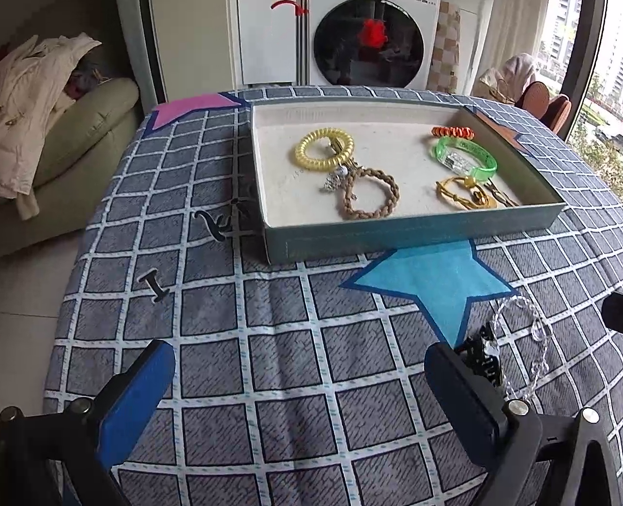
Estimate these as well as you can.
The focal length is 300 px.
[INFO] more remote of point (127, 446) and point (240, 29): Point (240, 29)
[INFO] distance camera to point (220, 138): 31.9cm
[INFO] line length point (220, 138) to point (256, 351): 25.9cm
